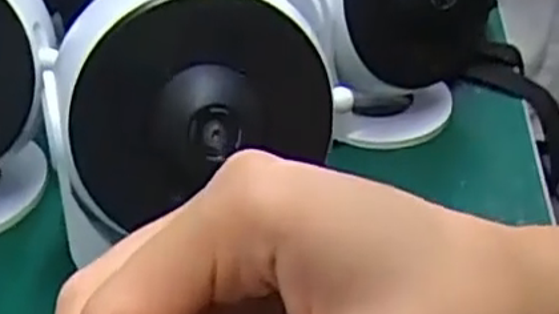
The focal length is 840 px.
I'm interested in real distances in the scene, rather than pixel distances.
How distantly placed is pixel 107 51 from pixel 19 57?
6.4 cm

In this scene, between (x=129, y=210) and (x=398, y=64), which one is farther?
(x=398, y=64)

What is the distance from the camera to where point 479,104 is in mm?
459

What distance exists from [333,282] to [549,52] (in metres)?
0.750

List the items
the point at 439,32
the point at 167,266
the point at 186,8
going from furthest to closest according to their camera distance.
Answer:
1. the point at 439,32
2. the point at 186,8
3. the point at 167,266

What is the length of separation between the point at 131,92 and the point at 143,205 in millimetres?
43

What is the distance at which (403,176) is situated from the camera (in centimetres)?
42.2

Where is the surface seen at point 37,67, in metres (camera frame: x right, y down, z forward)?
(-0.097, -0.036, 0.334)

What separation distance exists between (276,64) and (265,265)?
0.158 metres

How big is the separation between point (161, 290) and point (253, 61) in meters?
0.157

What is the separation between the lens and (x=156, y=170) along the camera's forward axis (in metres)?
0.301

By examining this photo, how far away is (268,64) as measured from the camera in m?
0.302

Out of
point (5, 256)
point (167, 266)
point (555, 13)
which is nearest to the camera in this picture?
point (167, 266)

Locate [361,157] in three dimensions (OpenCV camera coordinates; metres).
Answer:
(0.041, 0.000, 0.422)

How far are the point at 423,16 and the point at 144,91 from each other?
187 mm

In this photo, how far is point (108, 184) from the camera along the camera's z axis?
30.1cm

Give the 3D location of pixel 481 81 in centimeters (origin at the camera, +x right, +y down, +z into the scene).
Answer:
(11.3, -4.2, 46.9)

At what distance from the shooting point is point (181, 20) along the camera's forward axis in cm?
28.4

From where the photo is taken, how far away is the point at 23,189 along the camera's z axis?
0.370 meters

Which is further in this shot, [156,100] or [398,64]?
[398,64]

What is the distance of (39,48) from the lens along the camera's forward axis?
1.094 feet

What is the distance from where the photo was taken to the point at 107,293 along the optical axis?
156 mm

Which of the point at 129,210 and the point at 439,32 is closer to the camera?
the point at 129,210
